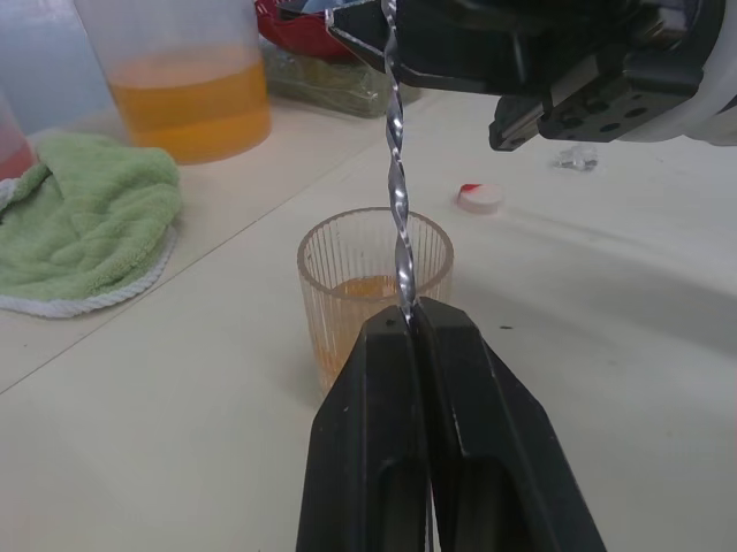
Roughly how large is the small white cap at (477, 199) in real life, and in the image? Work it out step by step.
Physical size ≈ 3.8 cm
Endpoints: (456, 199), (502, 199)
Size in pixels = 502 - 456 = 46 px
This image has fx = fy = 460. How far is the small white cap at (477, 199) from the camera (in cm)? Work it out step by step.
Depth = focal length · physical size / size in pixels = 460 · 3.8 / 46 = 38.0 cm
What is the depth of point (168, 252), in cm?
35.5
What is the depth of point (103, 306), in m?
0.317
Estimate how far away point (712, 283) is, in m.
0.300
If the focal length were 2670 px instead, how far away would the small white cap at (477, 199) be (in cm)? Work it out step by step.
Depth = focal length · physical size / size in pixels = 2670 · 3.8 / 46 = 220.6 cm
